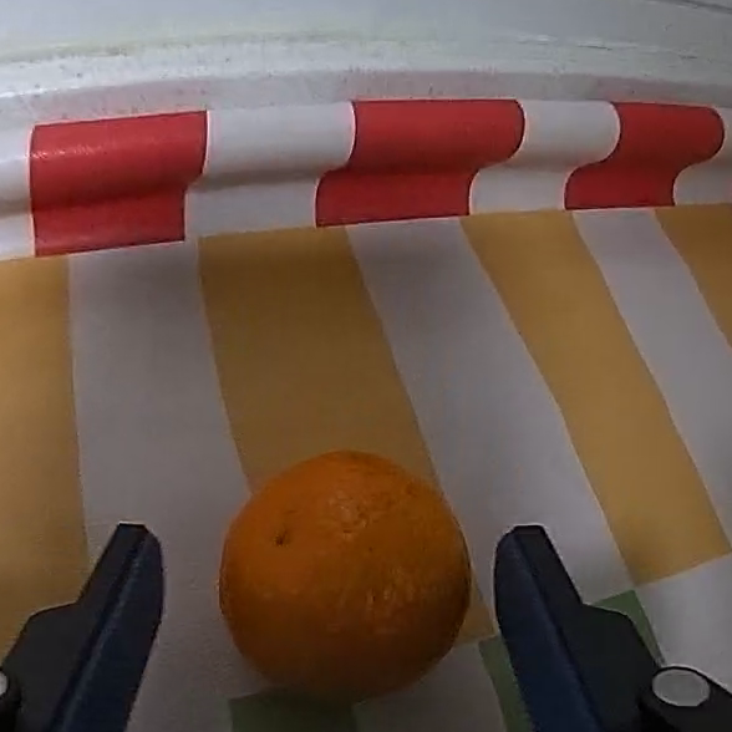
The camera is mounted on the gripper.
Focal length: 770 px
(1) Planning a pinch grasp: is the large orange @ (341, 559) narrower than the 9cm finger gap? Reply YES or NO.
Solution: YES.
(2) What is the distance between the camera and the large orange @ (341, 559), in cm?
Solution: 10.5
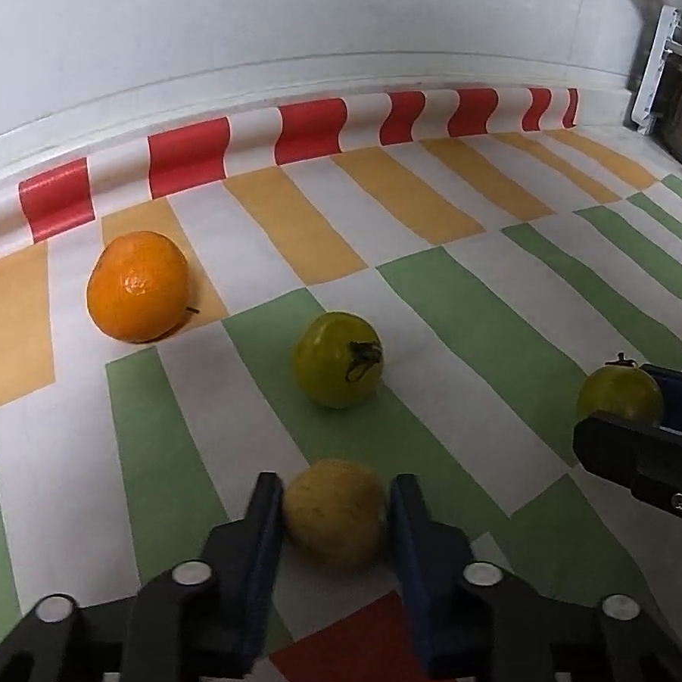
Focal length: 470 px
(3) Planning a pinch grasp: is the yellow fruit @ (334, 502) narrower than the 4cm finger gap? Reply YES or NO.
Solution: YES.
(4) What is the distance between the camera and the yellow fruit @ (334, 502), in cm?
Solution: 10.5
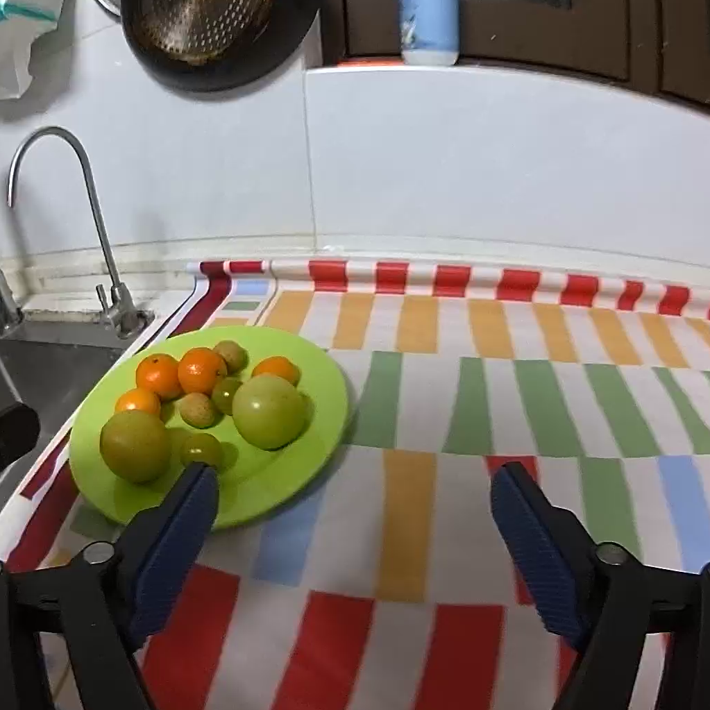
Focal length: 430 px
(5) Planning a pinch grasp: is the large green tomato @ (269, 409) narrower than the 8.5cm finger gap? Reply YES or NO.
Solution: YES.
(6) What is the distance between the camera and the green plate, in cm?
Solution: 25.3
